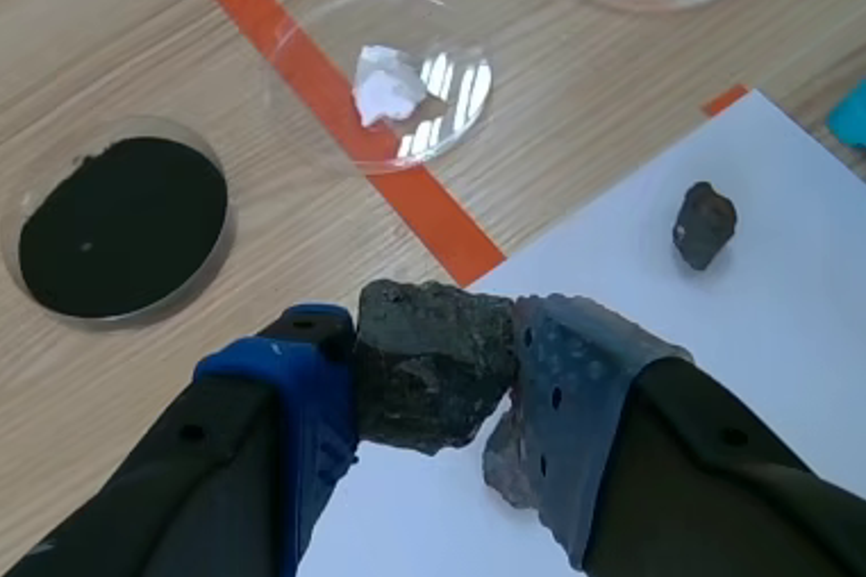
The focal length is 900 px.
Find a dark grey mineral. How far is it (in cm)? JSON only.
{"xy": [435, 364], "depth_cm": 13.9}
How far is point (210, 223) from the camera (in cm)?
33.4
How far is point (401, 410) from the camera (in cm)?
14.4
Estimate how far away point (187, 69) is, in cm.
37.1
